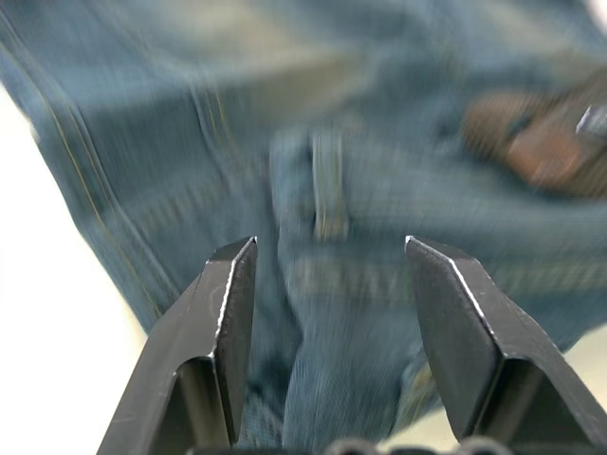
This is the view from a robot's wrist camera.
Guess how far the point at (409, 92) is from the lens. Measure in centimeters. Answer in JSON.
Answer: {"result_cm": 22.9}
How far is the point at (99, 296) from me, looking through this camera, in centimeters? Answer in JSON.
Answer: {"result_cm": 14.3}
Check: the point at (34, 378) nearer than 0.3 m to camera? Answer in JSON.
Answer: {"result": true}
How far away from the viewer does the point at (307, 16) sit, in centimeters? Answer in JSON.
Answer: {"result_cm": 26.2}
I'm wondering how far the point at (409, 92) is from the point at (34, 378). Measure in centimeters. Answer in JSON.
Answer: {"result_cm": 23.0}
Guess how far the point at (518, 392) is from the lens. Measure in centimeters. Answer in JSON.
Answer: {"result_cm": 6.0}
